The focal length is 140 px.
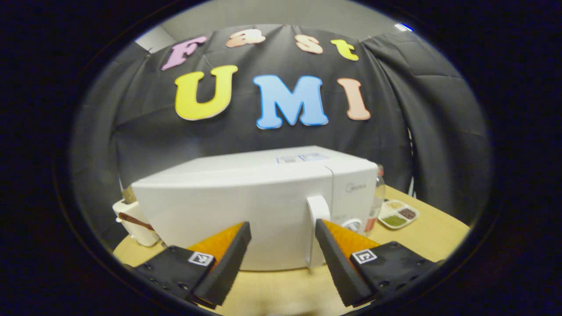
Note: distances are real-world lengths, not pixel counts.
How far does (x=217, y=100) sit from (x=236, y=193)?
2.015 feet

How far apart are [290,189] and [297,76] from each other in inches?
29.57

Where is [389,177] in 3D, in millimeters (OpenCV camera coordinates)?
(728, 124, 716)

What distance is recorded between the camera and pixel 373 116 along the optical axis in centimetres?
70.5

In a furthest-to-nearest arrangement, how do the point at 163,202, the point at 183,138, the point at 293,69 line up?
the point at 293,69, the point at 183,138, the point at 163,202

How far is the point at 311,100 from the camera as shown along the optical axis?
671 millimetres

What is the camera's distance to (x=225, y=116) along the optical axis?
23.37 inches

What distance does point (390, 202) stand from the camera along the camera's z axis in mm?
412

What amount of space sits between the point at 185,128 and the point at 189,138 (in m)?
0.07

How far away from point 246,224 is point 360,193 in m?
0.16

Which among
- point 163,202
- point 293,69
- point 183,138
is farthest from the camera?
point 293,69

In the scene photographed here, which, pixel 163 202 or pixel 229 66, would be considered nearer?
pixel 163 202

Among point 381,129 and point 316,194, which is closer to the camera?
point 316,194

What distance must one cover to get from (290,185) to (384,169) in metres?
0.87

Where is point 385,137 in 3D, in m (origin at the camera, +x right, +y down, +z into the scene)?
(0.687, -0.172, 0.705)

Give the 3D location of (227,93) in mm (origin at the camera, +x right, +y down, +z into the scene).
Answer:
(-254, -373, 583)

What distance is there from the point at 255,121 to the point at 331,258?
645 mm

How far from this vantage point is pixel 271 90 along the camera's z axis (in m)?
0.63

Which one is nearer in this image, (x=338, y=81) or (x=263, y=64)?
(x=263, y=64)

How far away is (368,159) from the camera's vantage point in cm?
71.7

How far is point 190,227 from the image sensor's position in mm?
163

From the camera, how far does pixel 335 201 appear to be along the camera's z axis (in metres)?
0.17

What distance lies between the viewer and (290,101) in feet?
2.14
